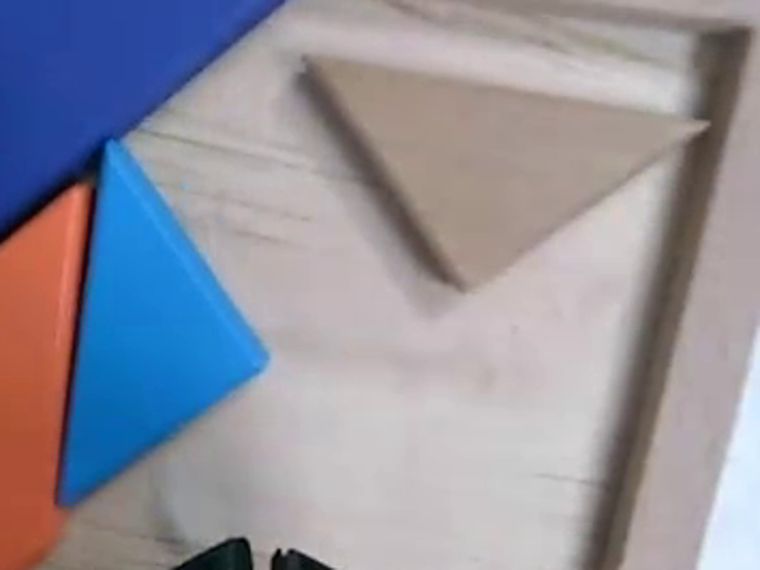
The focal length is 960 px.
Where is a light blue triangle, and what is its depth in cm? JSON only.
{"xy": [163, 348], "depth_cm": 12.9}
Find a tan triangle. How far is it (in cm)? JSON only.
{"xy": [487, 166], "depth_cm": 12.5}
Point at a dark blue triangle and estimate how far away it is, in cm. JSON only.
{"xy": [43, 41], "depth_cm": 12.2}
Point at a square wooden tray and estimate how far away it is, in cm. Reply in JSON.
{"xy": [502, 451], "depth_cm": 13.5}
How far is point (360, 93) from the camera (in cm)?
12.4
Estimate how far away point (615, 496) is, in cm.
13.5
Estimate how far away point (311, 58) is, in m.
0.124
